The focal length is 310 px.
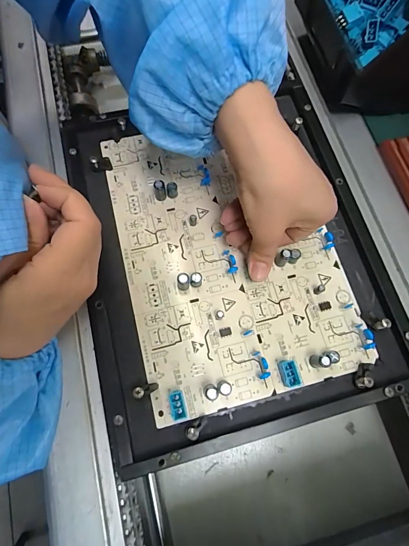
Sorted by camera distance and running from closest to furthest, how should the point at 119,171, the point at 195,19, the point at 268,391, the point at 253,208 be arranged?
the point at 195,19 < the point at 253,208 < the point at 268,391 < the point at 119,171

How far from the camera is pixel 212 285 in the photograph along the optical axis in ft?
0.904

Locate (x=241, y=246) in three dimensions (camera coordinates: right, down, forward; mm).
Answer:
(32, -23, 270)

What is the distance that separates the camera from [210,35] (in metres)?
0.161

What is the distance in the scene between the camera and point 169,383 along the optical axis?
0.250 metres

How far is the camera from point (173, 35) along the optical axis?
0.162 meters

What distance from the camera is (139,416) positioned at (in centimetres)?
24.3

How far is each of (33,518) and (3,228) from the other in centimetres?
100.2

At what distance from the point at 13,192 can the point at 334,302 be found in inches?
10.00

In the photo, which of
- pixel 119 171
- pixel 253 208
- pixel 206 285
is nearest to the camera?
pixel 253 208

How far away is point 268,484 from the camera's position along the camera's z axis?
1.068ft

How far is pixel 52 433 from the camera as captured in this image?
222 mm

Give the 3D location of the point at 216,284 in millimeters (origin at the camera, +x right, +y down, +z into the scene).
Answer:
(11, 10, 276)

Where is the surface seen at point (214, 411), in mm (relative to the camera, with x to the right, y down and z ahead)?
(8, 108, 245)

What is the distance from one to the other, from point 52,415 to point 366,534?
0.784 ft

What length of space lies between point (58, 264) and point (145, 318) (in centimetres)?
9.8

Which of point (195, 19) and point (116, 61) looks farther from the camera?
point (116, 61)

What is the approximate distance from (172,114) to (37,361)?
0.192 meters

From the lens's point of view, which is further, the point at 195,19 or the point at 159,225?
the point at 159,225

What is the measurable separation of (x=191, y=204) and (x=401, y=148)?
21.7cm

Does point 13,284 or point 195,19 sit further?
point 13,284

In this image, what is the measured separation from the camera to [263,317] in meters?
0.269

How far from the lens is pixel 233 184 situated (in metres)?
0.306
